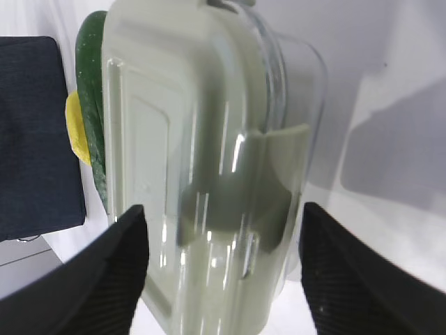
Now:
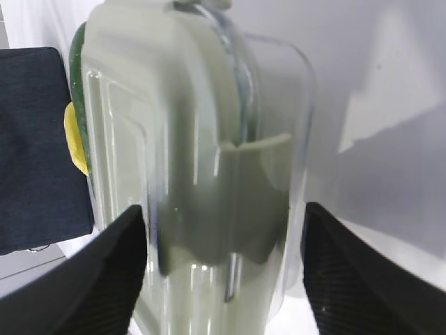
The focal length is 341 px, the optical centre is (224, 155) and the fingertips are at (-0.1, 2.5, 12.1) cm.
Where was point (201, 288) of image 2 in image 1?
[218, 265]
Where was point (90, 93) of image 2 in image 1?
[109, 81]
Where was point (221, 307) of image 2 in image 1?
[236, 283]
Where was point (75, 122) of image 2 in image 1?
[79, 111]
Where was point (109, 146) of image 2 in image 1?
[125, 133]
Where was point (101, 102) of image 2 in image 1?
[121, 90]
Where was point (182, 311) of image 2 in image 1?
[198, 286]
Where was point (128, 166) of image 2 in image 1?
[146, 153]
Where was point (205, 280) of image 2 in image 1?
[222, 258]
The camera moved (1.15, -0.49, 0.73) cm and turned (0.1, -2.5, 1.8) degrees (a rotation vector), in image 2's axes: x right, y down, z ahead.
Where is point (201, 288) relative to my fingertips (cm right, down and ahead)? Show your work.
In image 1: (218, 265)
Lens distortion: small
With the camera's turn undone = (218, 265) rotated by (-0.1, 2.5, -1.8) degrees = (236, 266)
Shift in x = 236 - 201 = 35 px
Pixels from centre = 236 - 224 = 12 px
Depth = (focal length × move right - pixels from centre × move ahead) / shift = (341 × 1.15 - 12 × 0.73) / 35 = (392.15 - 8.76) / 35 = 383.39 / 35 = 11.0 cm
Right of the camera = (x - centre x) × depth / focal length = (201 - 224) × 11.0 / 341 = -0.7 cm
Down from the camera = (y - centre y) × depth / focal length = (288 - 155) × 11.0 / 341 = 4.3 cm
From the fingertips = (right, down, depth) - fingertips = (-0.7, 4.3, 11.0) - (-0.1, 2.5, 12.1) = (-0.6, 1.8, -1.1) cm
Would the fingertips close on that exact spot? maybe
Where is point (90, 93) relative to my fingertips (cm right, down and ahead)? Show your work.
In image 1: (109, 81)
Lens distortion: small
With the camera's turn undone = (109, 81) rotated by (-0.1, 2.5, -1.8) degrees = (123, 86)
Shift in x = 123 - 90 = 33 px
Pixels from centre = 123 - 224 = -101 px
Depth = (focal length × move right - pixels from centre × move ahead) / shift = (341 × 1.15 - (-101) × 0.73) / 33 = (392.15 - (-73.73)) / 33 = 465.88 / 33 = 14.1 cm
Right of the camera = (x - centre x) × depth / focal length = (90 - 224) × 14.1 / 341 = -5.5 cm
Down from the camera = (y - centre y) × depth / focal length = (93 - 155) × 14.1 / 341 = -2.6 cm
From the fingertips = (right, down, depth) - fingertips = (-5.5, -2.6, 14.1) - (-0.1, 2.5, 12.1) = (-5.4, -5.1, 2.0) cm
Would the fingertips close on that exact spot? no
